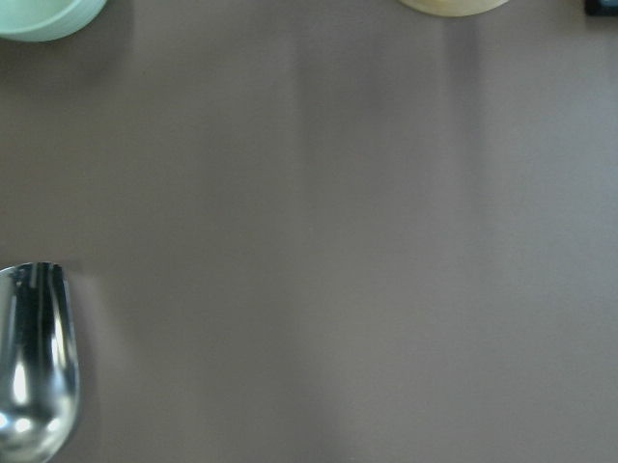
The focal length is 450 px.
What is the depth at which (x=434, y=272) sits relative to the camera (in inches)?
13.36

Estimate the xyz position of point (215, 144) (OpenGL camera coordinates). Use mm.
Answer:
(-73, 67, -346)

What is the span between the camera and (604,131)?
0.334m

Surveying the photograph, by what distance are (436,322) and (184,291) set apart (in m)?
0.195

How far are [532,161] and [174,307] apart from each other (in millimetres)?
295

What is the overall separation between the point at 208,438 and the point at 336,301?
14.6 cm

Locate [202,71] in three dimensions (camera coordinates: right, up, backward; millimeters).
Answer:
(-84, 123, -347)

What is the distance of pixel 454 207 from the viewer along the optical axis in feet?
1.111

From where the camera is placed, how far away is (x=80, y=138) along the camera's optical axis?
0.351 m

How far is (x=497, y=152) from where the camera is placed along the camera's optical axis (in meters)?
0.337

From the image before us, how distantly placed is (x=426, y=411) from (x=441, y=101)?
0.774 ft

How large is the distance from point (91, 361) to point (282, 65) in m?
0.275

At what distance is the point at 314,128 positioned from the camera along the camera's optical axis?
0.343 meters

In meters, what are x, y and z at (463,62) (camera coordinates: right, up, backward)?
(0.117, 0.128, -0.339)

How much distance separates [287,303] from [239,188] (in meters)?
0.096

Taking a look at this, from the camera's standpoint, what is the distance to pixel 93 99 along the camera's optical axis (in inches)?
13.79

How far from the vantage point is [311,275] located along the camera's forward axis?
34.3 cm

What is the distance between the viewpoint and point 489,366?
33.8 centimetres
